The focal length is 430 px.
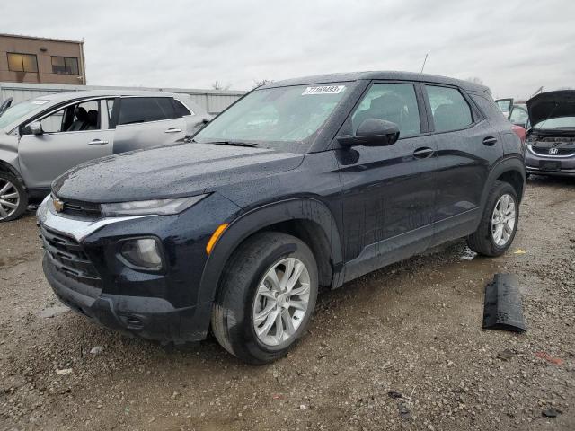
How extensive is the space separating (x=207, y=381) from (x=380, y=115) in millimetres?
2199

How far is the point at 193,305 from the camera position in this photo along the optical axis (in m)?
2.23

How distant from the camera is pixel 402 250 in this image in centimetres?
334

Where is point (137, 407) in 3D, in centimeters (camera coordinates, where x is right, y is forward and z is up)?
(-80, 232, -103)

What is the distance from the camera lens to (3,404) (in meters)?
2.32

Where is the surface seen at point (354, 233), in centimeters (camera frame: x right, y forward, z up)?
(45, 292, -12)

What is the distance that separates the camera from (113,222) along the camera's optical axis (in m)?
2.18

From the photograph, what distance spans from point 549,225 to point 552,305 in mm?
2964

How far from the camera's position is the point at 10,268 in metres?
4.36

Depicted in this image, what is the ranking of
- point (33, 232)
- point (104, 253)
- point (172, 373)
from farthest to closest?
1. point (33, 232)
2. point (172, 373)
3. point (104, 253)

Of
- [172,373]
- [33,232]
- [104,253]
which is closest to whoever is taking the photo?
[104,253]

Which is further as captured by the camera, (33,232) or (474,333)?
(33,232)

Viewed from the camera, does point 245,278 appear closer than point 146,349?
Yes

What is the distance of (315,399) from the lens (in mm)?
2369

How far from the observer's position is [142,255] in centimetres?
217

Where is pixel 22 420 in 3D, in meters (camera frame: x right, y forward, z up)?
(-1.35, 2.21, -1.05)

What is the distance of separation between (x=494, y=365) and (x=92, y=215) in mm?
2506

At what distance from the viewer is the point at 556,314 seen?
3.29 meters

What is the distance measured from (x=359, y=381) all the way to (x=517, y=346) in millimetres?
1159

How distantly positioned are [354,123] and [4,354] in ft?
9.10

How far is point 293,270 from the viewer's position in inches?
105

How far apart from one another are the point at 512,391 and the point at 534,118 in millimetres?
9229

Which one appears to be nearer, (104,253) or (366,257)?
(104,253)
